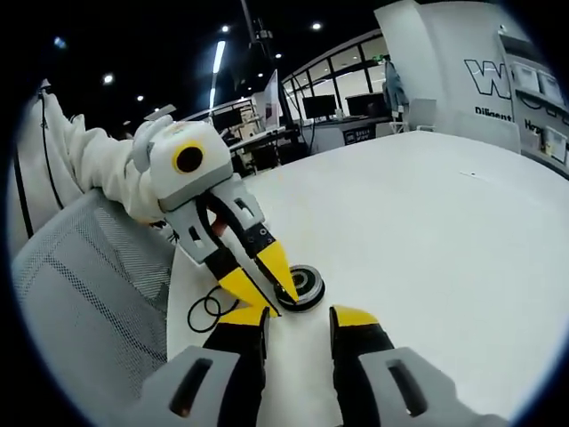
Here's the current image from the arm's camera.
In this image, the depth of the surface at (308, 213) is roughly 0.29 meters.
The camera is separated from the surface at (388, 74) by 1.45 meters.
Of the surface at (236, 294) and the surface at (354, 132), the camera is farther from the surface at (354, 132).
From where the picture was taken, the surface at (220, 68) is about 2.70 meters away.
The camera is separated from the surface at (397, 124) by 1.80 meters.
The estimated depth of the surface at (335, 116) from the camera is 2.31 meters.
